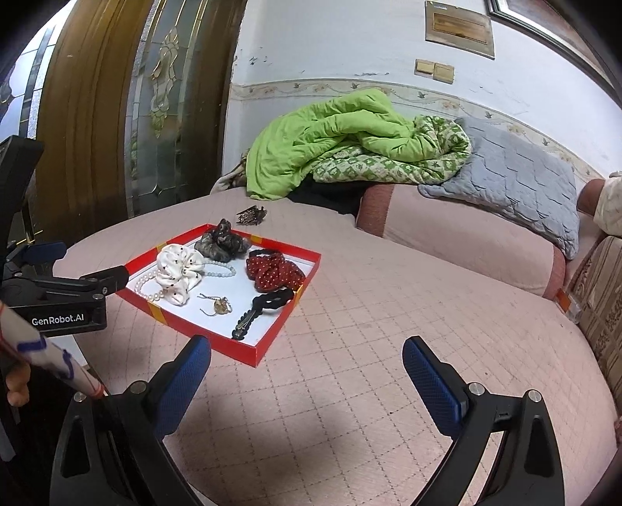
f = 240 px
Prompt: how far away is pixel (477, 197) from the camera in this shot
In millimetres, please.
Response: ~577 mm

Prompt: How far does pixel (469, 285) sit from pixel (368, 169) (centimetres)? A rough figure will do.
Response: ~47 cm

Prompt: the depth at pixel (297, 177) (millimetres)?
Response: ~826 mm

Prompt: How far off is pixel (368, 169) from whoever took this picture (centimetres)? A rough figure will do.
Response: ~71 cm

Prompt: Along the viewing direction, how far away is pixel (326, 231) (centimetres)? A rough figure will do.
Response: ~66 cm

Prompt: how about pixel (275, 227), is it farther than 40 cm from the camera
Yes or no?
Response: yes

